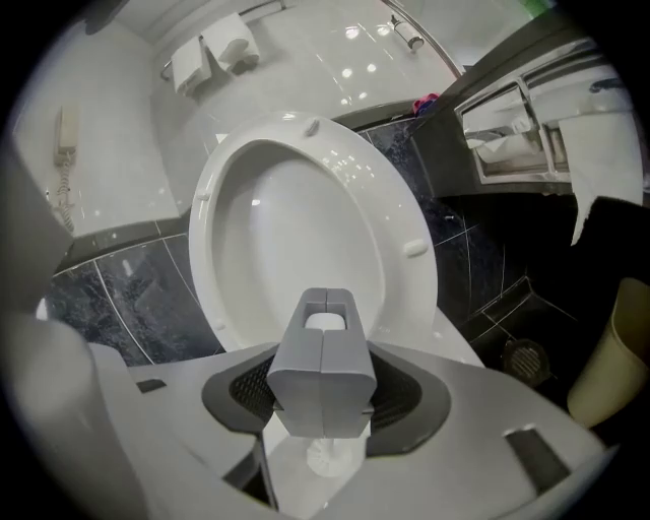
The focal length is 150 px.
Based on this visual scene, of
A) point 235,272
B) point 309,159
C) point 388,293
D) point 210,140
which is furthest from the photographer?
point 210,140

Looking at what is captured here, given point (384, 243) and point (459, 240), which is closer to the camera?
point (384, 243)

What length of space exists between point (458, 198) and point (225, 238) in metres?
0.630

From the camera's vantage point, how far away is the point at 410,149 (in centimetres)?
35.1

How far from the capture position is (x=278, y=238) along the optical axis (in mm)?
224

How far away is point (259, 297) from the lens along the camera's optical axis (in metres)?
0.229

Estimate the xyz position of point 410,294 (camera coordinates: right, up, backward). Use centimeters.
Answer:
(9.8, -3.7, -16.2)

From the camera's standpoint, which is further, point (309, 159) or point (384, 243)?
point (309, 159)

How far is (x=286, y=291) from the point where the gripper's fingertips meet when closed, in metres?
0.135

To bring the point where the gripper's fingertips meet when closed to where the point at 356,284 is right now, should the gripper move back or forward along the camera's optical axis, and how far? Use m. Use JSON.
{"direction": "forward", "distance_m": 0.093}

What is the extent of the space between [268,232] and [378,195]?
0.537ft

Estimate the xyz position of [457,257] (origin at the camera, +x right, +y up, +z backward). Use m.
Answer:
(0.466, 0.017, -0.444)

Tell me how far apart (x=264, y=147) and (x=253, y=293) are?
21.9 cm

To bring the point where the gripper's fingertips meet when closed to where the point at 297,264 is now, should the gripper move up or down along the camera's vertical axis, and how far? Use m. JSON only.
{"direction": "up", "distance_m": 0.049}

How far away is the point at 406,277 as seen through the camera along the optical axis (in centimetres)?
16.1

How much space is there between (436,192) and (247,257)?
511 millimetres

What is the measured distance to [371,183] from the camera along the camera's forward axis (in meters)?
0.159

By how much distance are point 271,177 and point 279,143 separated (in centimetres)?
5.6

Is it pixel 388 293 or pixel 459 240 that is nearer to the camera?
pixel 388 293

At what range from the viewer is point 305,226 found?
8.46 inches

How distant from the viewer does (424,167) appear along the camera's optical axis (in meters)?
0.359

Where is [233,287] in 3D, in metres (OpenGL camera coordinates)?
(-0.135, -0.038, -0.202)

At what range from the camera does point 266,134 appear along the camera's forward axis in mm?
173

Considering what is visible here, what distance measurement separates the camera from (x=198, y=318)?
388mm

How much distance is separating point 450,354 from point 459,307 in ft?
1.635

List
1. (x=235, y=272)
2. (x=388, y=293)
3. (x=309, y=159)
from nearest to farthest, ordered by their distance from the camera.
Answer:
(x=388, y=293)
(x=309, y=159)
(x=235, y=272)

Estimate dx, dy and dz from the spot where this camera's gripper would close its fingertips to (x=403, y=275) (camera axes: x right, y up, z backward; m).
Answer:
(0.094, 0.038, -0.054)
